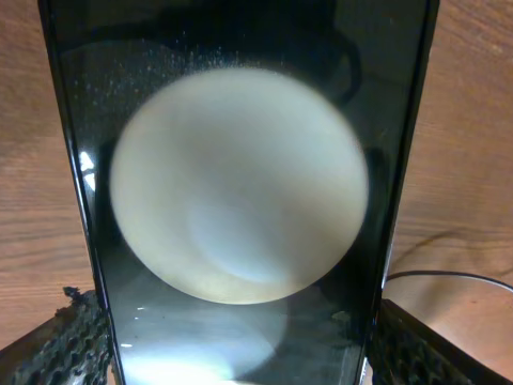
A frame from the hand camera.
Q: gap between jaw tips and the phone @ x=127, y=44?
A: 2.8 in
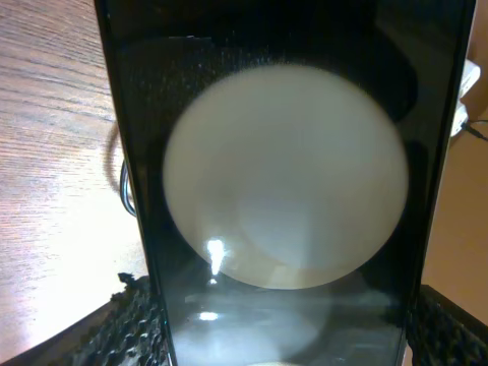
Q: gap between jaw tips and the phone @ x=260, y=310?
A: 0.3 in
